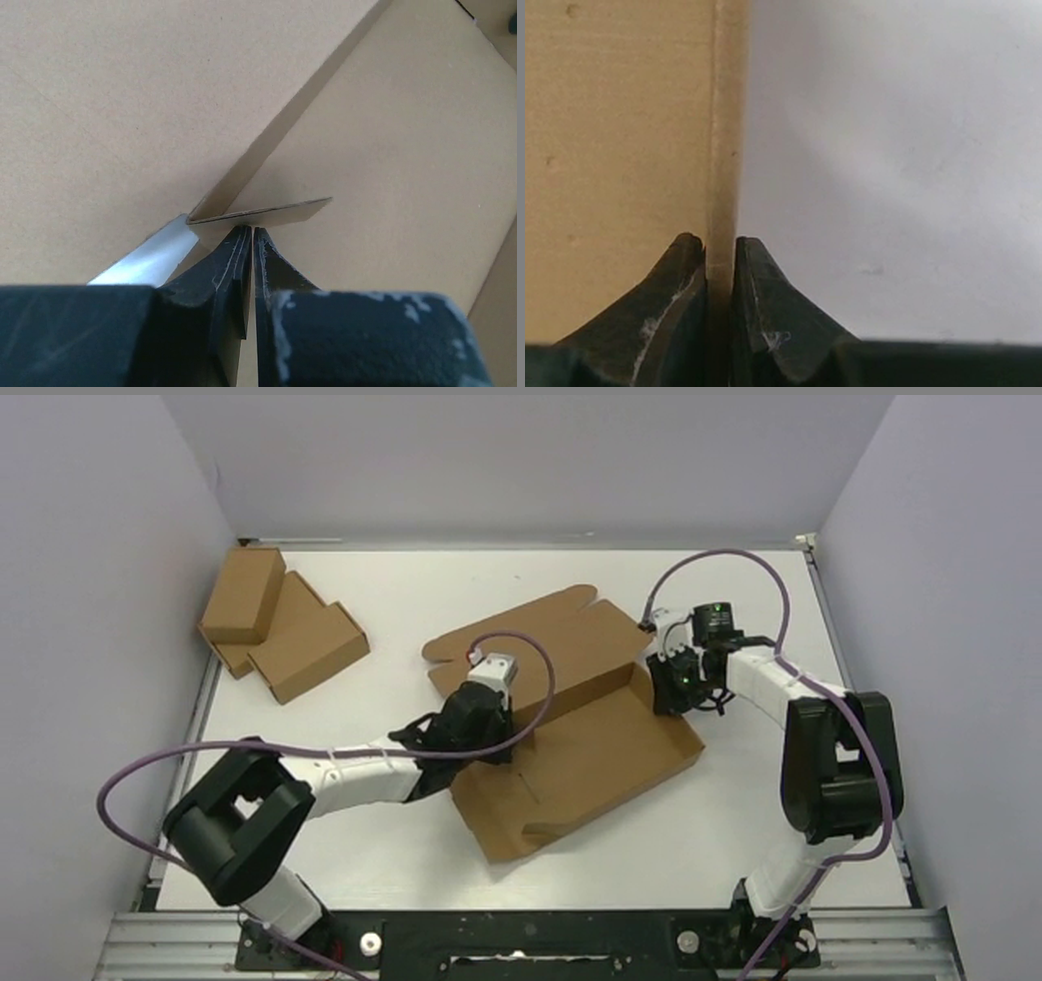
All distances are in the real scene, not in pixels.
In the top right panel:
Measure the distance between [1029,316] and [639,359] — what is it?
0.138 meters

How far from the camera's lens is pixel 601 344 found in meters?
0.074

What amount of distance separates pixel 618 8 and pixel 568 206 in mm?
61

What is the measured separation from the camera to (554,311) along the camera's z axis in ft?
0.595

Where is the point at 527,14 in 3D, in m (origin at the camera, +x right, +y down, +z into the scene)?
(-0.070, -0.049, 0.150)

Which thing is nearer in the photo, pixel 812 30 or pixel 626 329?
pixel 626 329

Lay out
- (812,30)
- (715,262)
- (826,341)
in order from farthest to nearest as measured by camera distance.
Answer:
(812,30) > (715,262) > (826,341)

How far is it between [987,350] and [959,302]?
147 mm

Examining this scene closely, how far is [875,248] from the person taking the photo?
16.8 cm

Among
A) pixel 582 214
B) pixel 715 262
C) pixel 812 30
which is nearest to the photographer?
pixel 715 262

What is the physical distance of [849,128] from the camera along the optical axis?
15.6 cm

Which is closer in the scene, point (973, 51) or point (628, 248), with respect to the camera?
point (973, 51)

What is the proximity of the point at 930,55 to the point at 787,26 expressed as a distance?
3.7cm

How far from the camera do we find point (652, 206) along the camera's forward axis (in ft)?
0.557

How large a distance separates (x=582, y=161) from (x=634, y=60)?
0.034 m

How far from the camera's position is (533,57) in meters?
0.154

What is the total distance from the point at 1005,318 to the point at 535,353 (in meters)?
0.166

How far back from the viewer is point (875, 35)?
148 millimetres

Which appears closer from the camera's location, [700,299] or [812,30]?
[700,299]

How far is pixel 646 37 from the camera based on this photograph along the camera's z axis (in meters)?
0.154

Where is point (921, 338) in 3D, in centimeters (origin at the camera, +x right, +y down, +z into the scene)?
(4.0, 4.3, 17.8)

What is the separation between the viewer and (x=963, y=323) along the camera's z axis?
0.176 m

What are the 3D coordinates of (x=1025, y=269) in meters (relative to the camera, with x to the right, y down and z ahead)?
(0.067, 0.021, 0.170)
